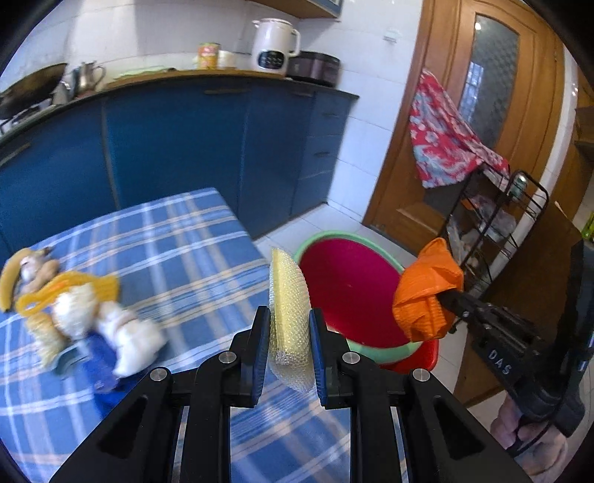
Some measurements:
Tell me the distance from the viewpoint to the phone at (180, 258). I can't find the phone in this picture.
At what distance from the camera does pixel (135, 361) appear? Looks like 14.8 centimeters.
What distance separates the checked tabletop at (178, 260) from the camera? I'd say 28.9 centimeters.
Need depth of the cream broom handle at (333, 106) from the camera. I'd need a view that shows the cream broom handle, and this one doesn't.
